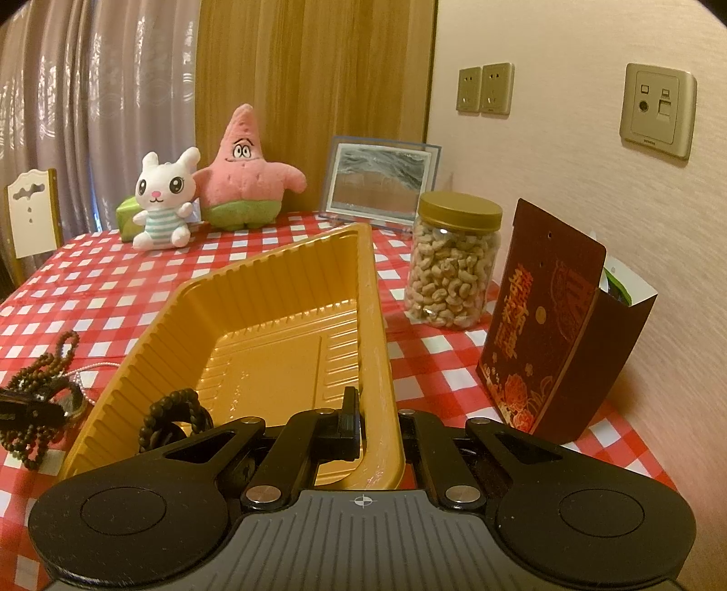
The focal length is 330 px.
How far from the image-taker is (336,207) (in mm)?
639

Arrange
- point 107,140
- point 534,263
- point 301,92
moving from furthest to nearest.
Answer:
point 107,140 → point 301,92 → point 534,263

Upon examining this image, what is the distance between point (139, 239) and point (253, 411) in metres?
0.463

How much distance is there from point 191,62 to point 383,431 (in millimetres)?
1648

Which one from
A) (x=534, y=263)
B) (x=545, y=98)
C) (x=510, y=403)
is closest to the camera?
(x=534, y=263)

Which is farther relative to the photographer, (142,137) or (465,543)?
(142,137)

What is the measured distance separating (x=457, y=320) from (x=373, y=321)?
23.6 cm

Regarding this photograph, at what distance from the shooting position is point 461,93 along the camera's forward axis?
500 mm

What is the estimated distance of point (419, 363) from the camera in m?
0.322

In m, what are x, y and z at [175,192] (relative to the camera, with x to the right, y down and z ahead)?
(-0.317, -0.207, 0.484)

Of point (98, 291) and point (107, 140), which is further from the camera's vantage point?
point (107, 140)

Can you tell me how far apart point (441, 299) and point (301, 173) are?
1.379ft

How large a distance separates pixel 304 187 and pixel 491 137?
1.187ft

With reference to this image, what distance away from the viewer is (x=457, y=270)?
1.124 ft

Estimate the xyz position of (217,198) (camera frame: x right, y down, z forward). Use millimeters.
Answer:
(-260, -206, 543)

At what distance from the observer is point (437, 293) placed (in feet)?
1.174

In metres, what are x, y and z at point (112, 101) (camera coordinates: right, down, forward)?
(-1.156, -0.982, 1.002)

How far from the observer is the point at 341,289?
0.297 m

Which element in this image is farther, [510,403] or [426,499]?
[510,403]

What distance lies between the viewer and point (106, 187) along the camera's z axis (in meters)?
1.207

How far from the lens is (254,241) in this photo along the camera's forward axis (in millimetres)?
569

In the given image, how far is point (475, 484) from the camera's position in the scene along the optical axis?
0.058m

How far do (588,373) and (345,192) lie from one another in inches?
21.69
